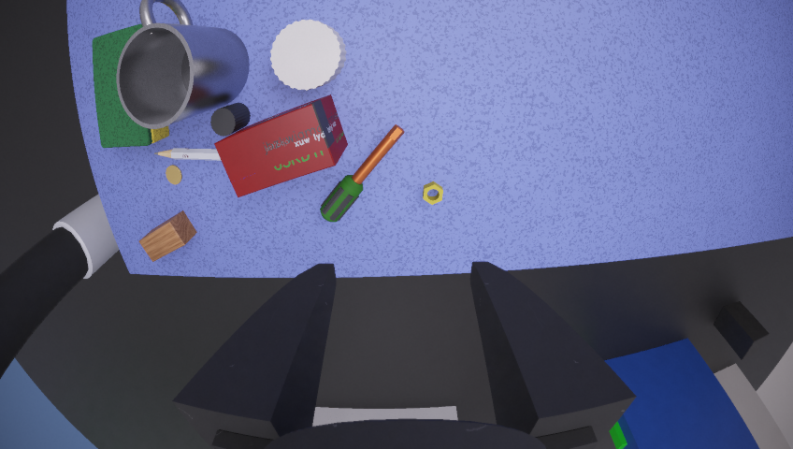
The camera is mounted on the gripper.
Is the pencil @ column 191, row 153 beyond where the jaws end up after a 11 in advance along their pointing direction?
no
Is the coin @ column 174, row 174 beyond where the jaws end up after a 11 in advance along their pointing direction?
no
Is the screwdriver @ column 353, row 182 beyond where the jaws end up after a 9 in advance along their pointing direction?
no
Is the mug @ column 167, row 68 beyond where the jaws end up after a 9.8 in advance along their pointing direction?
no
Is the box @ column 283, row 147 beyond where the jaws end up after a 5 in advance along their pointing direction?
no
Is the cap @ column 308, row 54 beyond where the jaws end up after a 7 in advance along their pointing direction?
no
